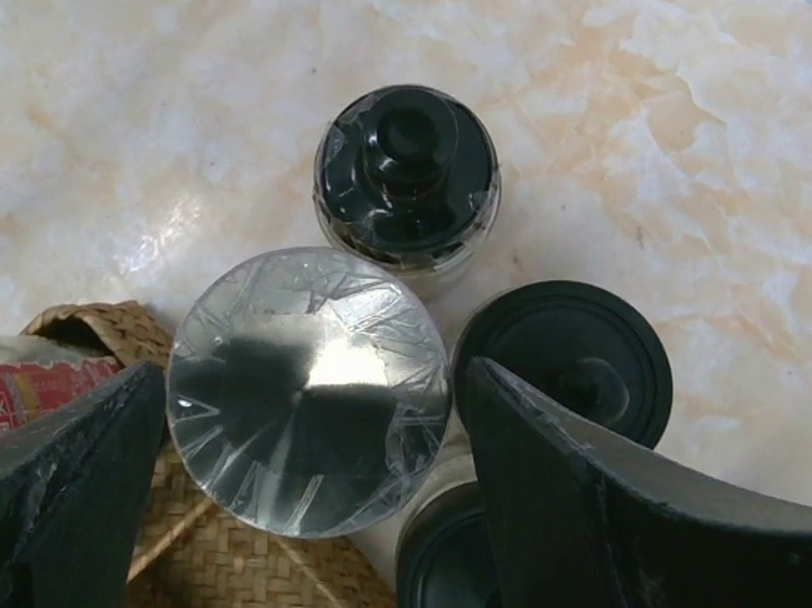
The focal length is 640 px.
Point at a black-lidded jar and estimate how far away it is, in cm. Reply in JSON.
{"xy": [407, 177], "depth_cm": 17.8}
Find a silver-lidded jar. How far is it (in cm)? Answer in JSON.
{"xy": [310, 402], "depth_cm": 14.9}
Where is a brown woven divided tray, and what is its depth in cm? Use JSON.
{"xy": [227, 580], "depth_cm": 30.1}
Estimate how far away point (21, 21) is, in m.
0.35
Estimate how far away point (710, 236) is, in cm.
28.9
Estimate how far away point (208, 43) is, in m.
0.33
